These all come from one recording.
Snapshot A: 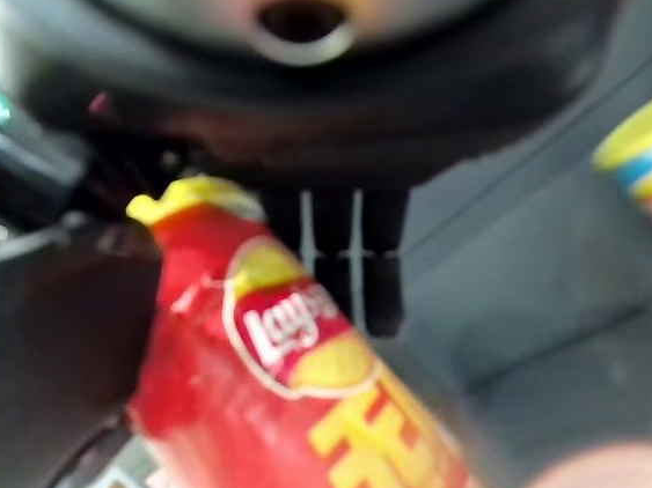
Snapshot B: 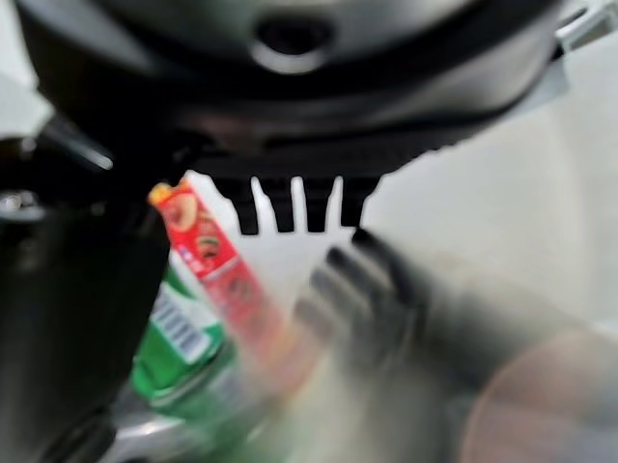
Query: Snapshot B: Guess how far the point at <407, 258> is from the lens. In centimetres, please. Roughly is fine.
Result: around 15 centimetres
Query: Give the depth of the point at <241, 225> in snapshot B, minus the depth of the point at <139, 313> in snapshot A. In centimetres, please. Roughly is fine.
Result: 4 centimetres
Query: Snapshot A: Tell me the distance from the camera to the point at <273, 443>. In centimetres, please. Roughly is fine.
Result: around 7 centimetres
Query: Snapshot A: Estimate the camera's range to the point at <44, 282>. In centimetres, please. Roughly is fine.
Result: around 7 centimetres
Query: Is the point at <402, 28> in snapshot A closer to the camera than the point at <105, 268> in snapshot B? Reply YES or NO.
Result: YES
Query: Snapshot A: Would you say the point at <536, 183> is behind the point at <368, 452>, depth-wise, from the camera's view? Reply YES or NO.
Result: YES
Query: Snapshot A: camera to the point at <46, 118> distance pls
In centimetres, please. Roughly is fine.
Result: around 7 centimetres
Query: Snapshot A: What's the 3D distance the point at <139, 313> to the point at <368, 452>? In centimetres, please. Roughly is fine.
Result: around 6 centimetres
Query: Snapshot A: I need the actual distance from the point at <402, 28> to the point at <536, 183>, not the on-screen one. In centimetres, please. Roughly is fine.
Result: around 43 centimetres
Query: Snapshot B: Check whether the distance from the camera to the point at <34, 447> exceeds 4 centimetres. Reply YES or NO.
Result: YES
